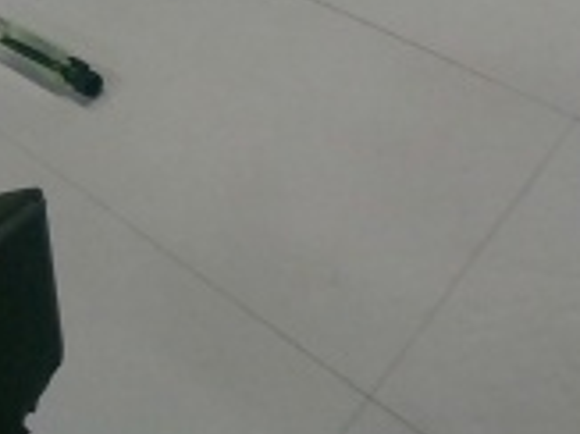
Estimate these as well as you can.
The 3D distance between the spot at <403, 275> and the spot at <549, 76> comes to 2.9 inches.
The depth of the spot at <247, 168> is 8.5 inches.
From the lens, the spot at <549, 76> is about 8.3 inches away.
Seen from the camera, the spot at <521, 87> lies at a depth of 8.3 inches.
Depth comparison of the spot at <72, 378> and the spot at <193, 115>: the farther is the spot at <193, 115>.
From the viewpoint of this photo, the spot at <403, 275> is 7.5 inches away.
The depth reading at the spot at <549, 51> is 8.5 inches.
